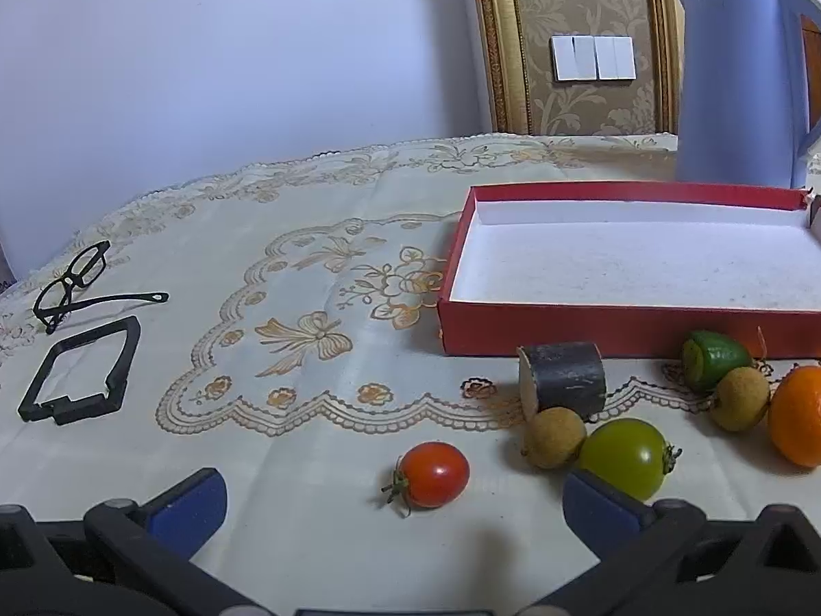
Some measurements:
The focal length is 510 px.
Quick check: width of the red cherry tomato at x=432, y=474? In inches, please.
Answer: 1.1
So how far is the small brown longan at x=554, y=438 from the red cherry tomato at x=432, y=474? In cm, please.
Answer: 5.0
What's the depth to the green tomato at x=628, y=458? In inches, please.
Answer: 6.6
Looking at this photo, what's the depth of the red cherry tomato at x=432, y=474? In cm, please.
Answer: 19.1
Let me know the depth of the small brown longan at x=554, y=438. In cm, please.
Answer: 19.1
